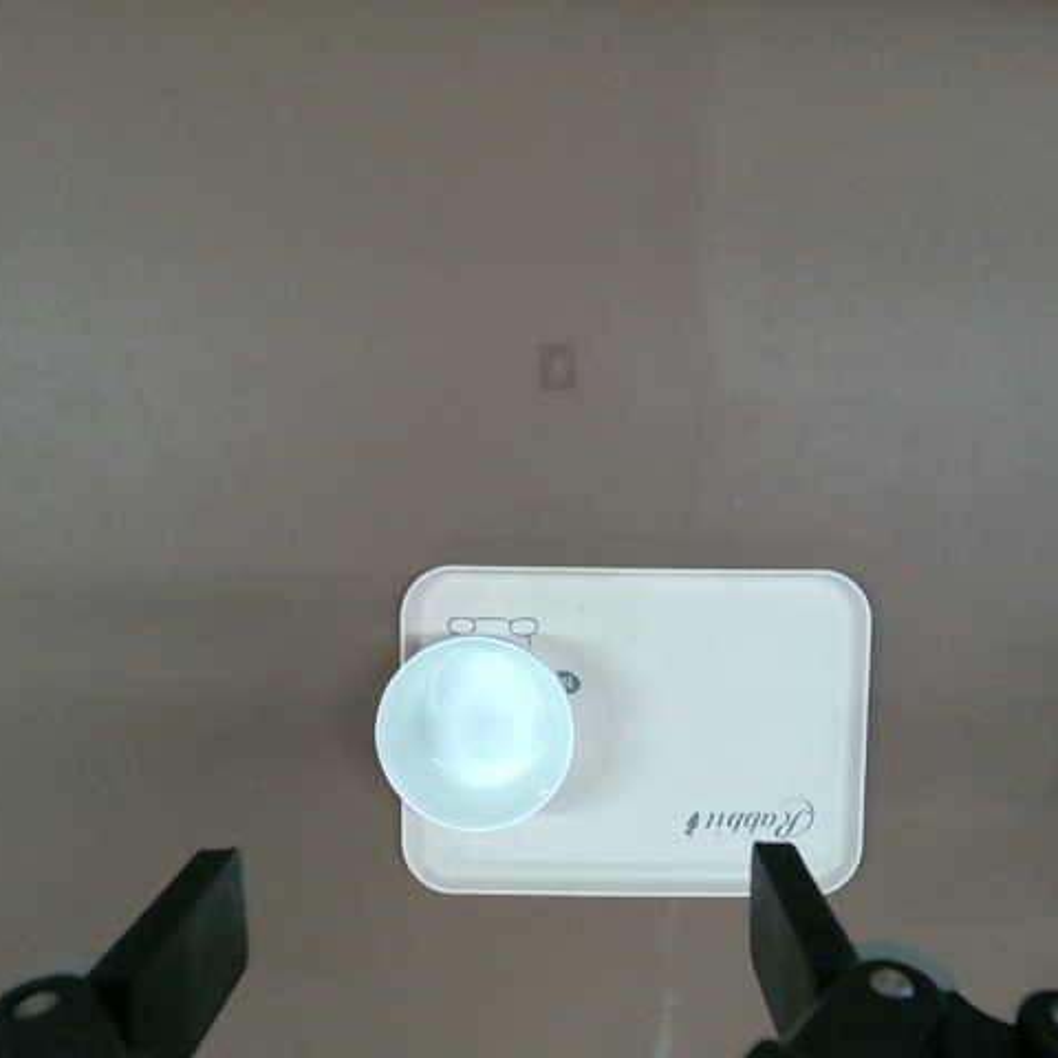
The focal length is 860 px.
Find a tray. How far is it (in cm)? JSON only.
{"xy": [717, 682], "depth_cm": 56.4}
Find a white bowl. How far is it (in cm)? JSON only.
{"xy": [472, 715], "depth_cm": 55.1}
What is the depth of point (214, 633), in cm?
56.5
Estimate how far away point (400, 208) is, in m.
0.543
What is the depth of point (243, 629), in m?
0.565
